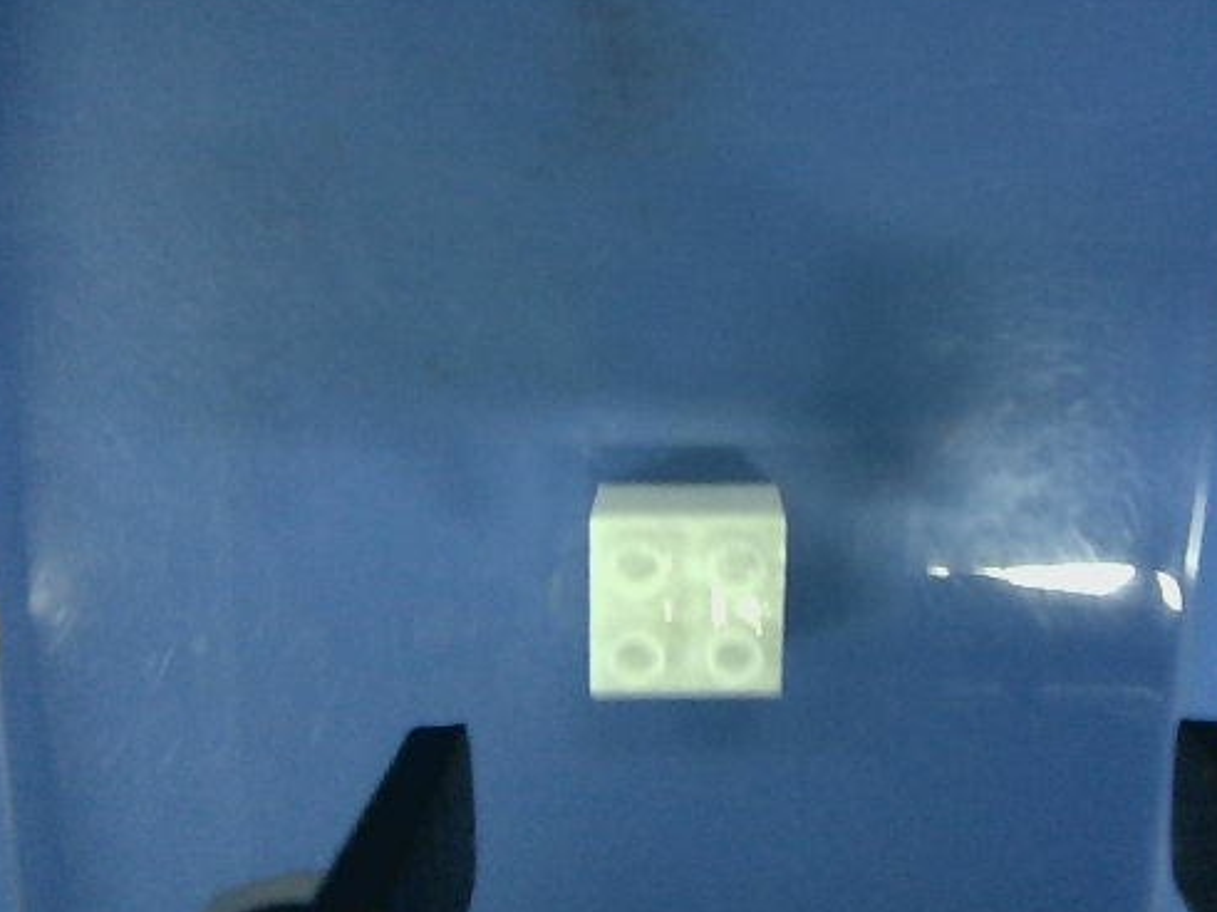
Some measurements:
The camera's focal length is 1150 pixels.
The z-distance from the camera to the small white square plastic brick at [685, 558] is 0.193 metres.
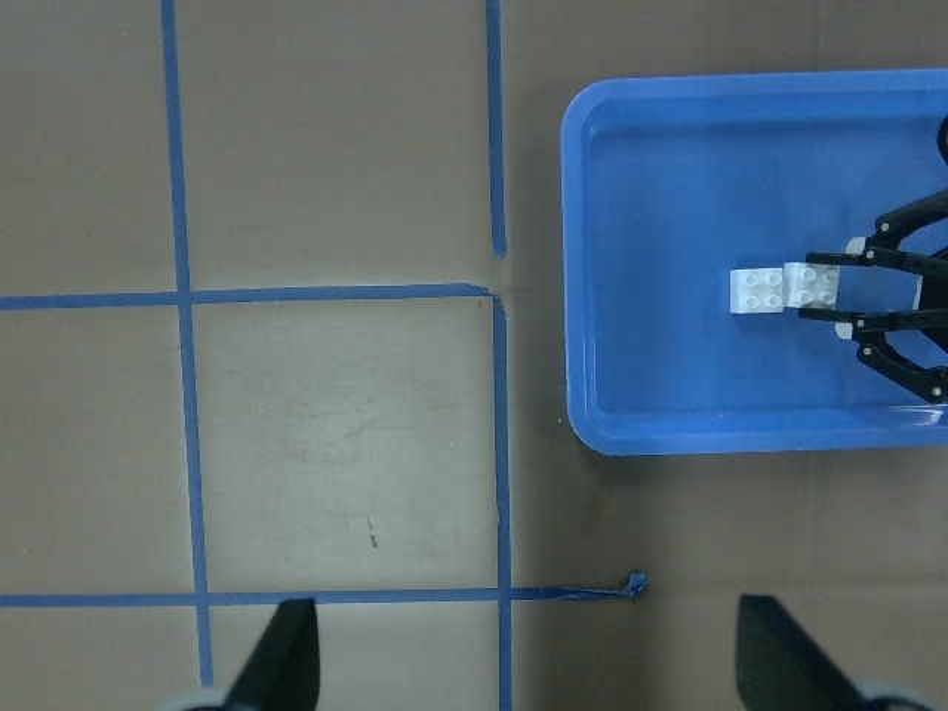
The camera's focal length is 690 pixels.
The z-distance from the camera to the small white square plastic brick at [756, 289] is 0.497 metres.
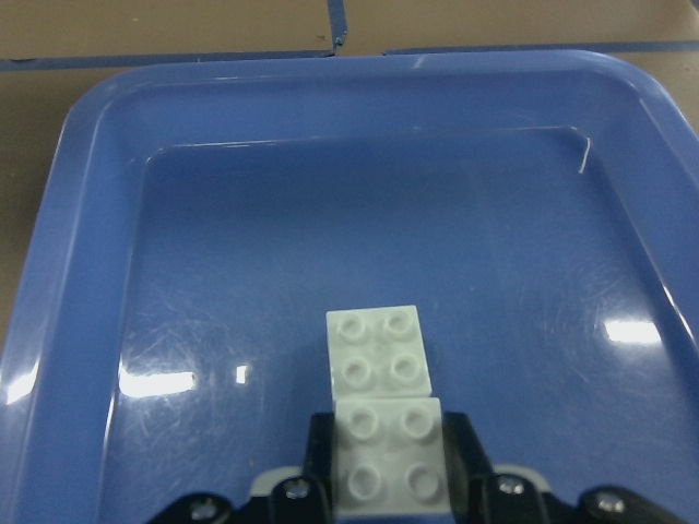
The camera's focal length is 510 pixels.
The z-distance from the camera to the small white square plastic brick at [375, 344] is 0.169 metres.
